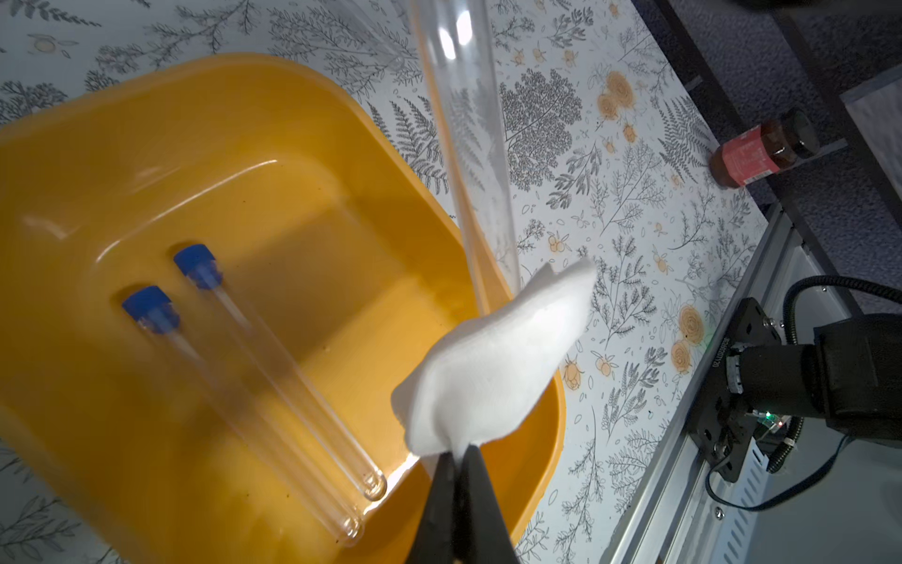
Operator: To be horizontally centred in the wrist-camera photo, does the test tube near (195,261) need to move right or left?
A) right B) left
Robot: A) right
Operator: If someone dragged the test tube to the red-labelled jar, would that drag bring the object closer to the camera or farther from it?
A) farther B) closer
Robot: A) farther
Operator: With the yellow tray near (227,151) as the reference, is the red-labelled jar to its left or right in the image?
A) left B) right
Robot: B) right
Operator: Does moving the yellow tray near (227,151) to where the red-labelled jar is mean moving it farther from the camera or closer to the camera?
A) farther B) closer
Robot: A) farther
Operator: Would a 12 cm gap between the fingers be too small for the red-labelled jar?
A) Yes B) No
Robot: B) No
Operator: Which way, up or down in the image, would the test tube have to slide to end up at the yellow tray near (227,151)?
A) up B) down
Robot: A) up
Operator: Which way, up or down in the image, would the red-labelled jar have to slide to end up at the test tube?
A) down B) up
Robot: A) down
